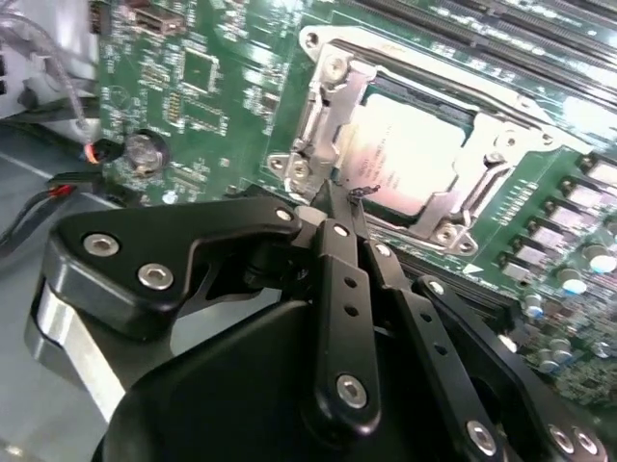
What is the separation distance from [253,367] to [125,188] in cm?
18.2

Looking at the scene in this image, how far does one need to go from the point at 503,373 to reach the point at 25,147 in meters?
0.273

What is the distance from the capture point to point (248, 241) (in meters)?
0.102

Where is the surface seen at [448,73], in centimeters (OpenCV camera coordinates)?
(5.0, -5.5, 13.4)

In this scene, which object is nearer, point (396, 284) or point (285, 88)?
point (396, 284)

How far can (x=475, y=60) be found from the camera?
130 millimetres

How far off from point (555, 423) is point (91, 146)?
20.4cm

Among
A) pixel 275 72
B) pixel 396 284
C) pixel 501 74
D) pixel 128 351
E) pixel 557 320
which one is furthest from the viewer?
pixel 557 320

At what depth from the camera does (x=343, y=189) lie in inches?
6.18

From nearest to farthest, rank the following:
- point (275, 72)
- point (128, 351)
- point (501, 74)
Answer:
point (128, 351) < point (501, 74) < point (275, 72)

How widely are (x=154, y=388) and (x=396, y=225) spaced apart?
0.133 meters

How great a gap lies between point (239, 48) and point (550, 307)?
178mm

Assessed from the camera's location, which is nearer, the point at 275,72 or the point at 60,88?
the point at 275,72

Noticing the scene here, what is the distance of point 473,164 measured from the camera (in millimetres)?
145

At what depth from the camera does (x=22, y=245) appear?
180mm

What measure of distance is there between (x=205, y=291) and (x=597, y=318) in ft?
0.579

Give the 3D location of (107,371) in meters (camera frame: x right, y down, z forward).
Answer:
(-0.034, 0.024, 0.064)

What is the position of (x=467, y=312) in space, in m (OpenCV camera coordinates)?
(0.046, 0.024, 0.110)

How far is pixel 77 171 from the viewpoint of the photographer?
0.227 m

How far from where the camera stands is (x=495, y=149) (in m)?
0.140

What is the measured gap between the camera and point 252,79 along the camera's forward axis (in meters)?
0.159

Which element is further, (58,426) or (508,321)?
(508,321)

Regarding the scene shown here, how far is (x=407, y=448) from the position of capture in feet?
0.218
